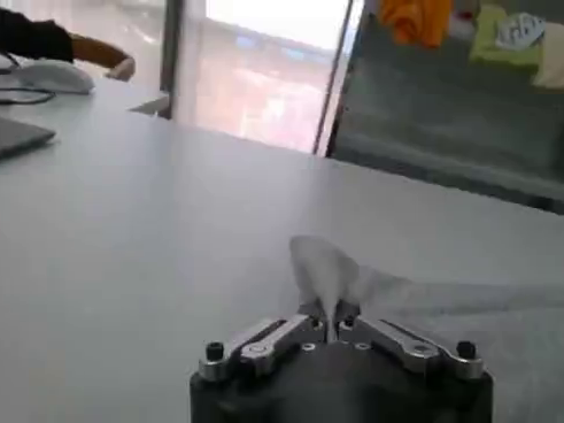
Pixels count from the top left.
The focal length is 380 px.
Prompt: What's the depth to point (492, 64)?
Response: About 1.03 m.

Prompt: What's the spatial distance between point (311, 123) and point (492, 64)?
Response: About 0.84 m.

Prompt: Distance between point (209, 100) and point (105, 367) please
Response: About 1.72 m.

